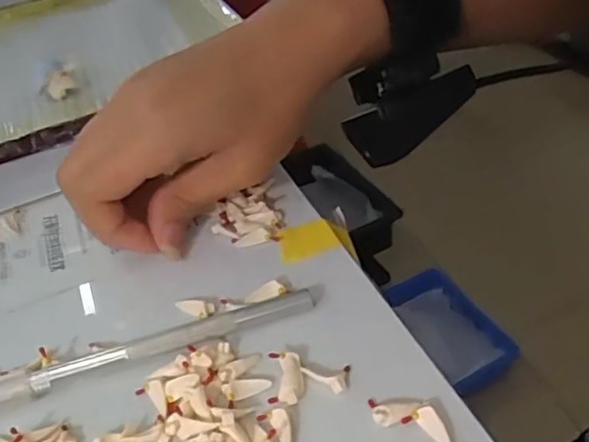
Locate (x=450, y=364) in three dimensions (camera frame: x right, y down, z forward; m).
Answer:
(0.275, 0.254, 1.104)

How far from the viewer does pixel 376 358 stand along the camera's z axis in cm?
21.4

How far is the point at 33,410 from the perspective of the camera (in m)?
0.22

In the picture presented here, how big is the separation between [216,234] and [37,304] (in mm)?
80

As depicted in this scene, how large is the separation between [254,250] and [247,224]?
14 mm

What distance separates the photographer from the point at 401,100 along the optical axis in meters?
0.30

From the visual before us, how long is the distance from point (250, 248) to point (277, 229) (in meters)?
0.01

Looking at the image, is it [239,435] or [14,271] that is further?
[14,271]

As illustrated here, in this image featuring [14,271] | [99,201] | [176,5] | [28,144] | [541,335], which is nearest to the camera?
[99,201]

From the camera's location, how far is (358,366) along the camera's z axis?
0.697 feet

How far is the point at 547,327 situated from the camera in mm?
1167

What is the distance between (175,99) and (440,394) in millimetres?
140

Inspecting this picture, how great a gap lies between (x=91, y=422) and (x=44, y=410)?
2.0 centimetres

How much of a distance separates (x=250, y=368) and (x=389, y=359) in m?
0.05

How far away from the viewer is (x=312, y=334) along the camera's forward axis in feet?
0.74

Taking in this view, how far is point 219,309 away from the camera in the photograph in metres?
0.24

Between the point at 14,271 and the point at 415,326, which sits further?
the point at 415,326

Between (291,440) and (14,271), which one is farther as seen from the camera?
(14,271)

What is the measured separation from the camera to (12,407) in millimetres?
215

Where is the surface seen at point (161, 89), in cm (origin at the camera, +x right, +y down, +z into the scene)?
(-5.0, -5.0, 23.0)

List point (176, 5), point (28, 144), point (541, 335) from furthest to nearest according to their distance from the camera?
point (541, 335)
point (176, 5)
point (28, 144)

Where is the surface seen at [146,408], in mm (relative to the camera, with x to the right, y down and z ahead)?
(-50, 64, 209)

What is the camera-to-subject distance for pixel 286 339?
0.738ft
